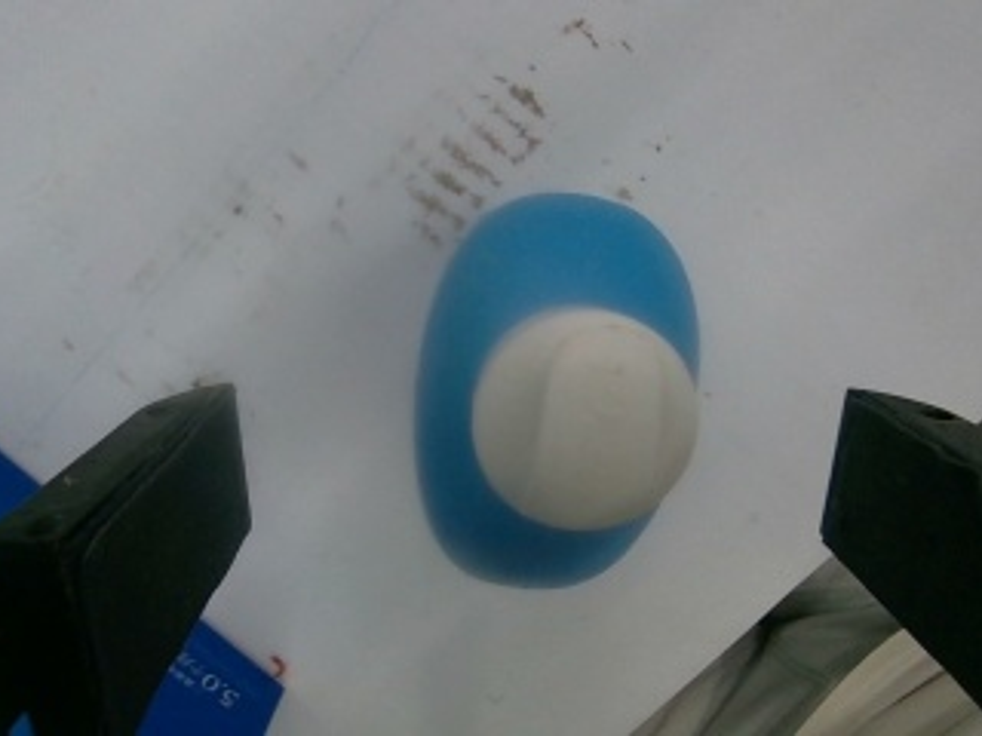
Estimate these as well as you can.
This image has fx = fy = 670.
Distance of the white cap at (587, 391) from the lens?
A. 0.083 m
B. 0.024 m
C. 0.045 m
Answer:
A. 0.083 m
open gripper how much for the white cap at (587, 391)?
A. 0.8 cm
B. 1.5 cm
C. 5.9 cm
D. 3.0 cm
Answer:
D. 3.0 cm
